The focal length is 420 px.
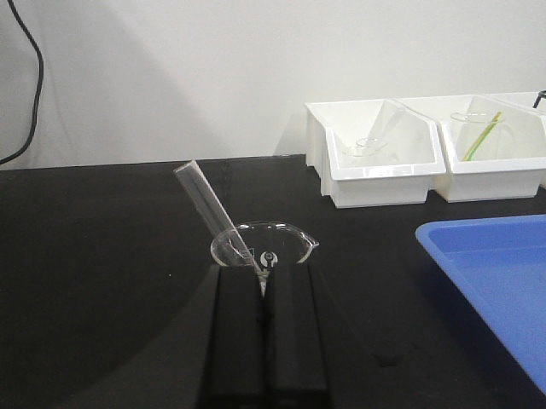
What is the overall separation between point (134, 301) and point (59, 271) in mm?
116

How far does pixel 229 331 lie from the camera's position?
0.283 feet

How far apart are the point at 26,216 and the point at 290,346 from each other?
63.0 centimetres

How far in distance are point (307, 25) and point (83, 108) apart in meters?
0.44

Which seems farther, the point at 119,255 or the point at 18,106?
the point at 18,106

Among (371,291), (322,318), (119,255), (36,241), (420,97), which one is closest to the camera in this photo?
(322,318)

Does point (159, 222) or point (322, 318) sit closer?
point (322, 318)

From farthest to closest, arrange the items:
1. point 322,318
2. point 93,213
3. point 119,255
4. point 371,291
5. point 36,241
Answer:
point 93,213 > point 36,241 > point 119,255 > point 371,291 > point 322,318

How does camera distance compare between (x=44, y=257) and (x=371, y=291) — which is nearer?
(x=371, y=291)

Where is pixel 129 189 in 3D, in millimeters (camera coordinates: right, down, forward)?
(-220, 4, 691)

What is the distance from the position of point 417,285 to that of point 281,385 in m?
0.39

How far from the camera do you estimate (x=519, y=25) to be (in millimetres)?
779

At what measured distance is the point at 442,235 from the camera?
46.9 centimetres

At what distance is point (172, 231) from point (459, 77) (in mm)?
615

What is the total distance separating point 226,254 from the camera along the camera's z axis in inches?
12.72

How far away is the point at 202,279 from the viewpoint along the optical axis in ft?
1.48

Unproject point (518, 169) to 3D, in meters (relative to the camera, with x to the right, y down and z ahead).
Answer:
(0.337, -0.024, 0.564)

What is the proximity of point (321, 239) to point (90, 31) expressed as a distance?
1.781 feet

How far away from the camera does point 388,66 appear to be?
791mm

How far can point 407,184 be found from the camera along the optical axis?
58.3 centimetres

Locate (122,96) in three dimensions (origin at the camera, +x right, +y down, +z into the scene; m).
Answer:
(-0.260, -0.167, 0.778)

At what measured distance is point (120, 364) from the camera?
0.35 meters

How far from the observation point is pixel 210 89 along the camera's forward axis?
0.78m
